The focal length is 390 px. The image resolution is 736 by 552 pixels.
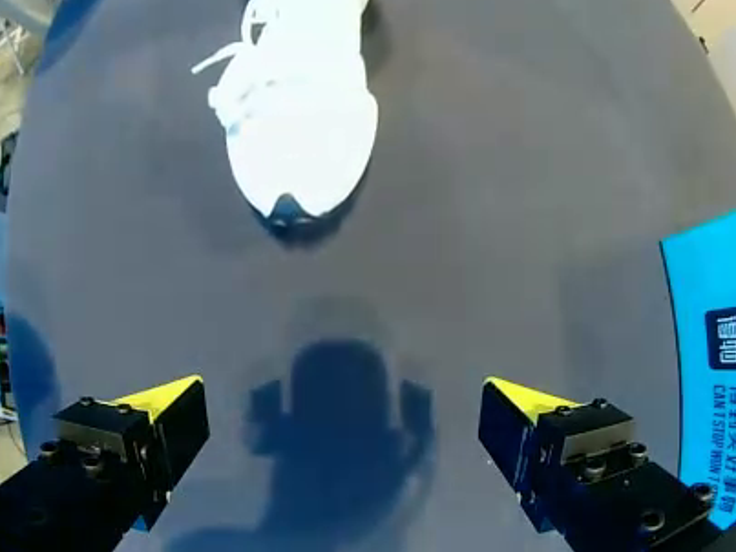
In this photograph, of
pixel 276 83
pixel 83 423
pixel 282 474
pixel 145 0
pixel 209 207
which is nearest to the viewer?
pixel 83 423

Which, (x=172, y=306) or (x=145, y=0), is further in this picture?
(x=145, y=0)

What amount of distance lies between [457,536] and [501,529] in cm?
3.9

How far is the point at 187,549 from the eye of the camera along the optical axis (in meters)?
0.235

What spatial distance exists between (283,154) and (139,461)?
18.7 centimetres

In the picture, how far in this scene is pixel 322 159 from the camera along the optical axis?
22.2 cm

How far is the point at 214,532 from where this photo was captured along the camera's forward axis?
0.240m

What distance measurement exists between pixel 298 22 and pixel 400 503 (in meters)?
0.353

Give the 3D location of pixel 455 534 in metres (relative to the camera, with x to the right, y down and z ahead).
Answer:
(0.073, 0.210, 0.255)

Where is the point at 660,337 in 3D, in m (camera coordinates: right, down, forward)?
(0.282, 0.065, 0.289)

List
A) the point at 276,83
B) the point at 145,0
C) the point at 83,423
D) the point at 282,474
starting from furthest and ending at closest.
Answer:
the point at 145,0 > the point at 282,474 > the point at 276,83 > the point at 83,423

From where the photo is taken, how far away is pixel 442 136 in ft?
0.978

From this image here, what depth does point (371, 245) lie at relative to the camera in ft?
0.922

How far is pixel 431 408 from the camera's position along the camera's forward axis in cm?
26.8

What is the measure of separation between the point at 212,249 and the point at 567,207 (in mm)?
294

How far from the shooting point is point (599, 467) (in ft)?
0.207

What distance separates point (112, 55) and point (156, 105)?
108mm

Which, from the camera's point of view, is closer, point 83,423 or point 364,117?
point 83,423

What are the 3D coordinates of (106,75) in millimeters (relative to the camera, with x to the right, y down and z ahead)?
(-265, -199, 284)

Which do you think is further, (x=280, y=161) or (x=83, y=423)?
(x=280, y=161)

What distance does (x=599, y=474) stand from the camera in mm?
62

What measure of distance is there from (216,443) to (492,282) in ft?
0.790

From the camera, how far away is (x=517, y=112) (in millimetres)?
308
